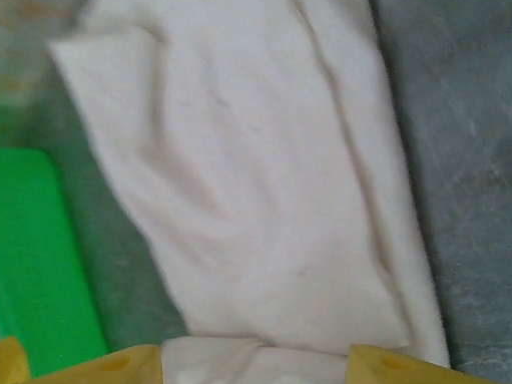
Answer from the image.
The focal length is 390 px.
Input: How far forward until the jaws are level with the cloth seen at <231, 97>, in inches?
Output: Something like 5.3 in.
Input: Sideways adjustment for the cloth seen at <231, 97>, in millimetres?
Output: Looks like 11 mm left.
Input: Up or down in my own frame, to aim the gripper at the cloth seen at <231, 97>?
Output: It's up.
